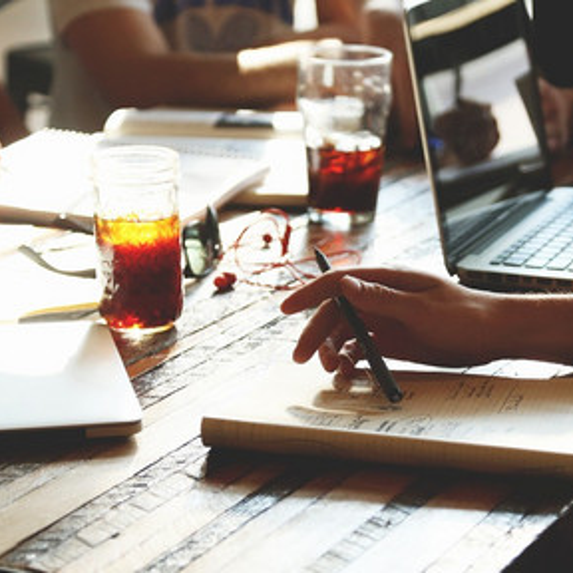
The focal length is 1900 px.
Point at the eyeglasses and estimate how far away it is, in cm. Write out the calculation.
Position in the image: (78, 261)
Edge pixels: (18, 251), (219, 243)
Size in pixels = sqrt((219 - 18)^2 + (251 - 243)^2) = 201 px
Actual size: about 14.5 cm
Distance = focal length * actual size / size in pixels = 1900 * 14.5 / 201 = 137.1 cm
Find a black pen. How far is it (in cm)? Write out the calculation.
Position in the image: (365, 341)
Edge pixels: (313, 247), (398, 400)
Size in pixels = sqrt((398 - 313)^2 + (400 - 247)^2) = 175 px
Actual size: about 10.3 cm
Distance = focal length * actual size / size in pixels = 1900 * 10.3 / 175 = 111.8 cm
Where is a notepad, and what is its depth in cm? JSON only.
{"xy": [424, 420], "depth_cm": 107.7}
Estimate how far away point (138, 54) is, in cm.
210.2
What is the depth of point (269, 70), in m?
1.964
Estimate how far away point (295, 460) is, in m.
1.070
